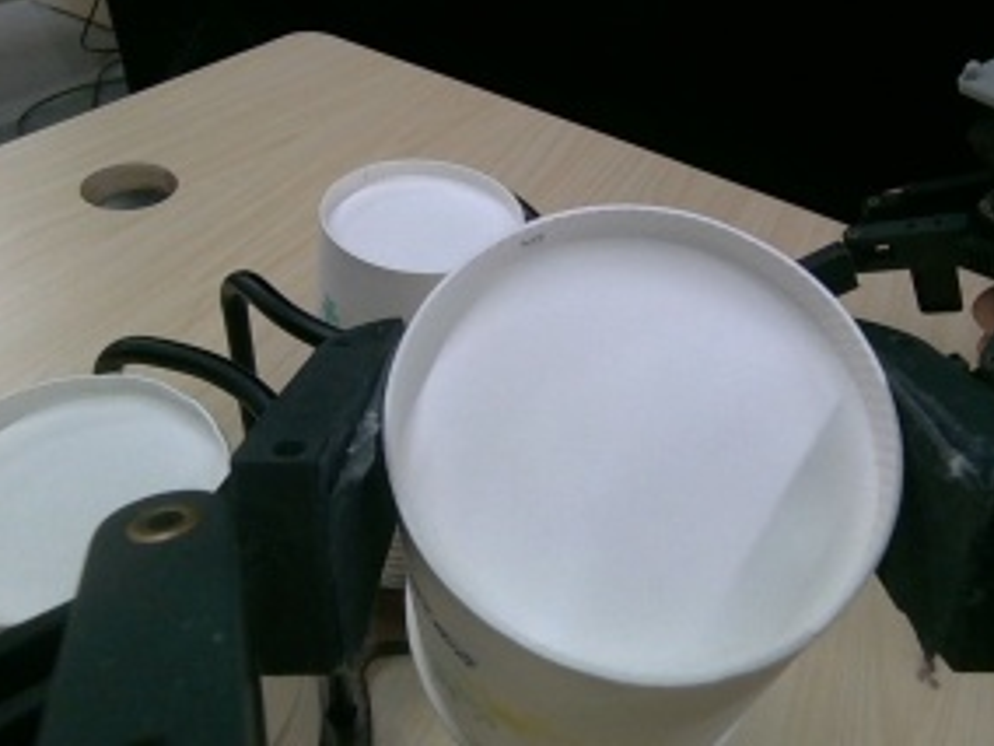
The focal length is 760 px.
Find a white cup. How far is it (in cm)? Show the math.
Location: (631, 471)
Opposite edges: (393, 474), (901, 474)
Size in the image = 901 - 393 = 508 px
Real size ≈ 5.2 cm
Distance from the camera = focal length · real size / size in the image = 760 · 5.2 / 508 = 7.8 cm
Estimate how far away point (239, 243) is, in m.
0.404
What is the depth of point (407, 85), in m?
0.578
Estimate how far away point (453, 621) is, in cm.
7.5
